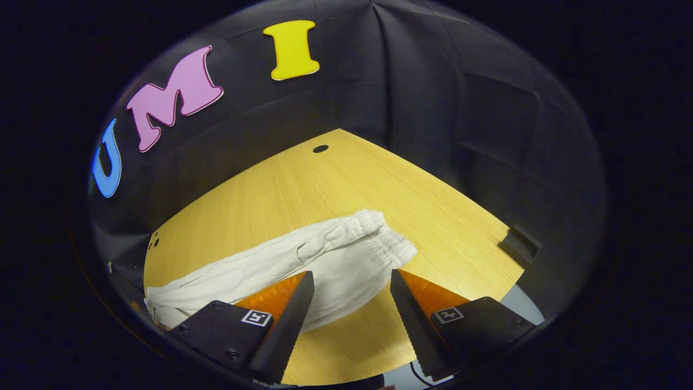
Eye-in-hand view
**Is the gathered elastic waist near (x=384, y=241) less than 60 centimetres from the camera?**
yes

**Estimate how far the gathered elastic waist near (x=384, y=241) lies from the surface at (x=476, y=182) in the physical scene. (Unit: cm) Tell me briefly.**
Around 61.3 centimetres.

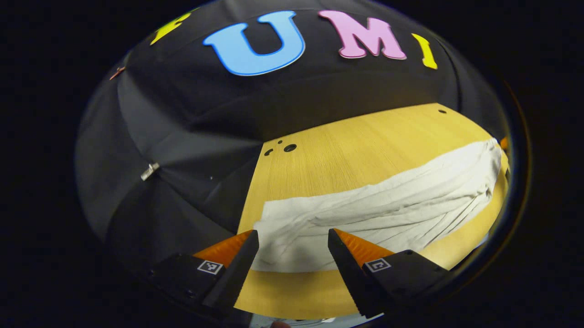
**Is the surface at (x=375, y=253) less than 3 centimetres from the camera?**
no

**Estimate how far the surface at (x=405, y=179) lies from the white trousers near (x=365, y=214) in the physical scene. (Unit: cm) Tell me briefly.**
Around 14.3 centimetres.

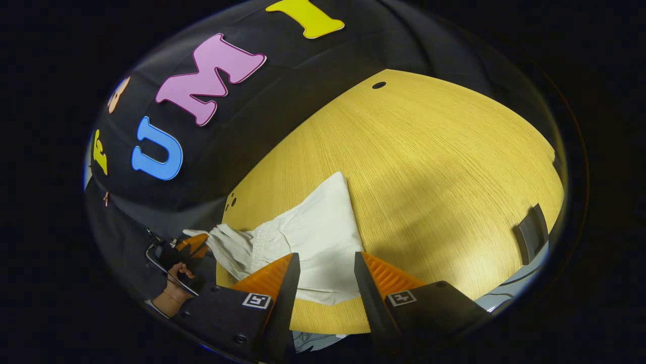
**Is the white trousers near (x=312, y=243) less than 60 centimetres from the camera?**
yes

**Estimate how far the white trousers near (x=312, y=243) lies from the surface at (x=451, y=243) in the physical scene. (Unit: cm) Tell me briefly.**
Around 20.9 centimetres.

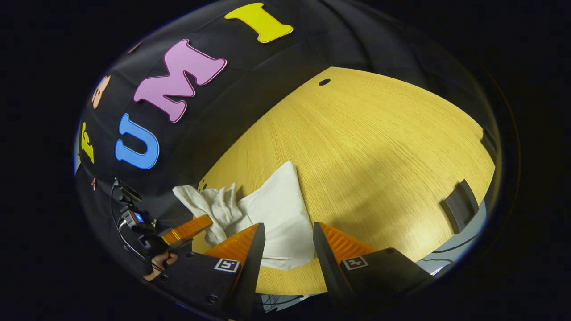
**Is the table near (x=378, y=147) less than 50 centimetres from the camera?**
yes

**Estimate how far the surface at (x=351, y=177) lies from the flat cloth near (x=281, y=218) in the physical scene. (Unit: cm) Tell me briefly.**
Around 15.3 centimetres.

